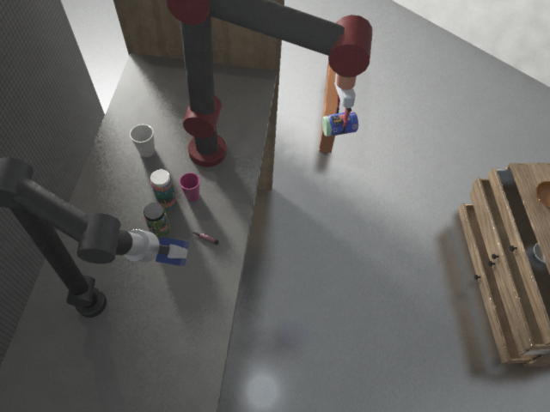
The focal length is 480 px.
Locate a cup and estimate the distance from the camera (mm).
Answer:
(142, 136), 1682 mm

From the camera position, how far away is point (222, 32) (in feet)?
5.965

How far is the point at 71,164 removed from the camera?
2072 mm

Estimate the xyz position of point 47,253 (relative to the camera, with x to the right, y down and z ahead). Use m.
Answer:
(-0.505, 0.106, 1.057)

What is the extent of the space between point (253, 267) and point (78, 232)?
1681 millimetres

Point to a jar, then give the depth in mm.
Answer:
(156, 219), 1436 mm

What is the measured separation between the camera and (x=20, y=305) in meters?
1.803

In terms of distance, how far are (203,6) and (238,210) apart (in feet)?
2.227

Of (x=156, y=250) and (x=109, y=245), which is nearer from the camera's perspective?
(x=109, y=245)

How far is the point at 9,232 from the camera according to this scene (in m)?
1.668

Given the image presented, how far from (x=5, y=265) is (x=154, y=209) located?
2.142 ft

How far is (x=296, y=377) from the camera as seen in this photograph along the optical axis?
2192mm

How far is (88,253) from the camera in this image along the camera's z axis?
0.819 metres

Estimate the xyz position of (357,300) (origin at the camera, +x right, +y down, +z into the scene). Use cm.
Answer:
(41.3, 47.8, 239.5)

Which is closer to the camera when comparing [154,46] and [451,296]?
[154,46]

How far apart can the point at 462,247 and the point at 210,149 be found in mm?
1607

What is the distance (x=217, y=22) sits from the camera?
178.4 cm

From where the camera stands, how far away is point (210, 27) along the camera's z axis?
1239mm
